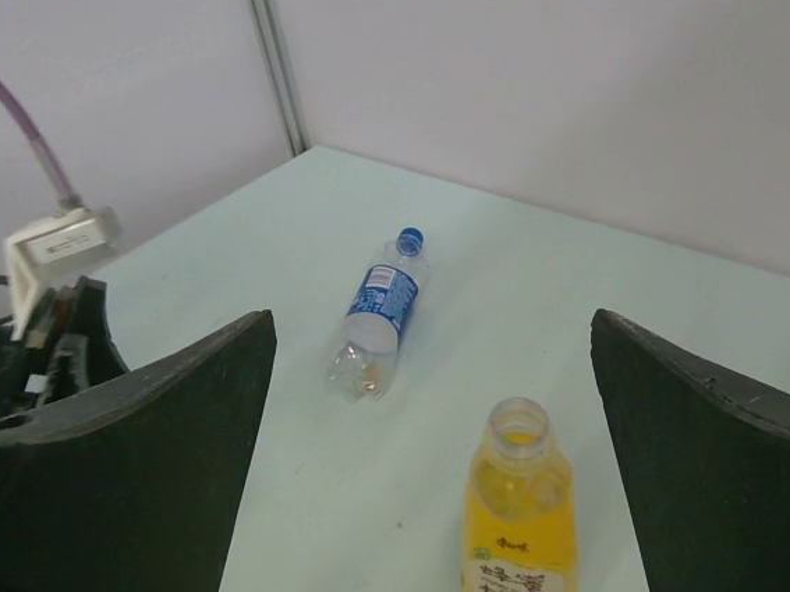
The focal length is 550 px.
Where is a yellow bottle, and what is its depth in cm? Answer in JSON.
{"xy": [520, 532], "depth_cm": 25.3}
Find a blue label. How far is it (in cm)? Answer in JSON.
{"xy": [388, 293], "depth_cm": 55.7}
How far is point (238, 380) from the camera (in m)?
0.123
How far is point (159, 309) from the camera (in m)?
0.660
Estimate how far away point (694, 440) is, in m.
0.089
